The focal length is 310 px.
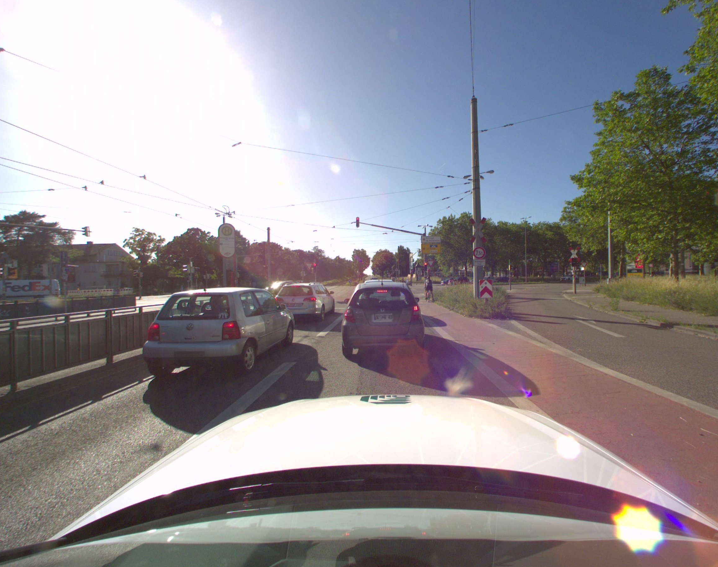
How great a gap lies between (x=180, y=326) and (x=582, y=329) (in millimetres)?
10230

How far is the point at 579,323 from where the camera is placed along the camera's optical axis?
32.2 ft

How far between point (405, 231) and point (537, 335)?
2205 cm

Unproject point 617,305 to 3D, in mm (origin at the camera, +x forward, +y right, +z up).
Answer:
(14302, 12958, -1070)

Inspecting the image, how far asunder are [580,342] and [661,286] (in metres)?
12.3

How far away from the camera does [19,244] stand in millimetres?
63072

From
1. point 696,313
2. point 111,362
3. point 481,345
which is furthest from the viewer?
point 696,313

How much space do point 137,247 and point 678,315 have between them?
78.8m

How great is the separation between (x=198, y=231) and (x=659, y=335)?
7550cm

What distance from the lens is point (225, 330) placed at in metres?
5.02

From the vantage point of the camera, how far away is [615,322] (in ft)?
32.9

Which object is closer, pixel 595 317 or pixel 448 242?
pixel 595 317

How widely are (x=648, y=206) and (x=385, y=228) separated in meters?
18.6

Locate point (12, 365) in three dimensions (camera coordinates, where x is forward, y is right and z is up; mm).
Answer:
(4535, -4681, -1094)

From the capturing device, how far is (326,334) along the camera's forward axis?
28.7 ft

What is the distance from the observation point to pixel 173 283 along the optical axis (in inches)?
2874

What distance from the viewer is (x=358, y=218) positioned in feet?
88.0

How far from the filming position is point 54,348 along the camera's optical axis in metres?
5.02

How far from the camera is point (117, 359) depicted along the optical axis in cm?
615

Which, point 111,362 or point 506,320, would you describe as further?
point 506,320

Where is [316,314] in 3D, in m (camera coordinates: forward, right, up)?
(11.40, -1.52, -1.13)

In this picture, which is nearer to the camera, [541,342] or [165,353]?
[165,353]

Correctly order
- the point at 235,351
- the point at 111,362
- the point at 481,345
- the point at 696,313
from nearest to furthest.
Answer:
1. the point at 235,351
2. the point at 111,362
3. the point at 481,345
4. the point at 696,313
